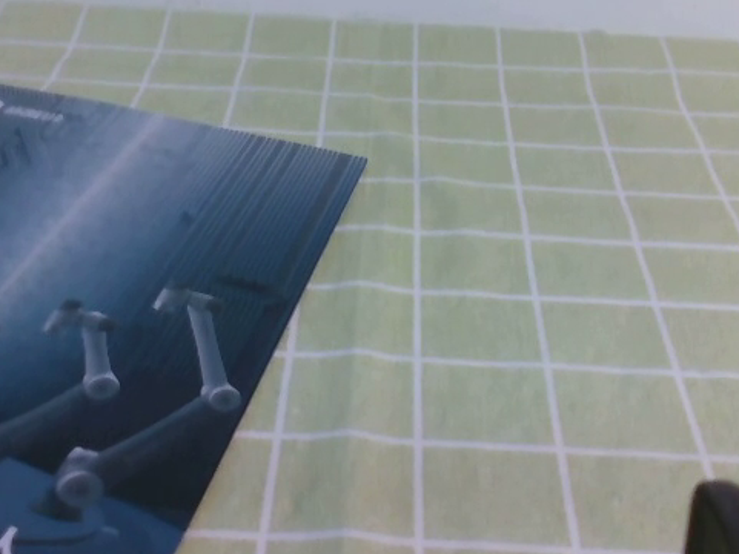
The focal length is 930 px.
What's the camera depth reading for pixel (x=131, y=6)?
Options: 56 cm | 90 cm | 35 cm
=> 56 cm
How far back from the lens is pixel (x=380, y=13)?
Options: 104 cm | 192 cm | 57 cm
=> 57 cm
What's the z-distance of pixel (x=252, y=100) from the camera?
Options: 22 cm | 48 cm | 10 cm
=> 48 cm
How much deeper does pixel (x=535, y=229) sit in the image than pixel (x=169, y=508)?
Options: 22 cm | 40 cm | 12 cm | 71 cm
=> 12 cm
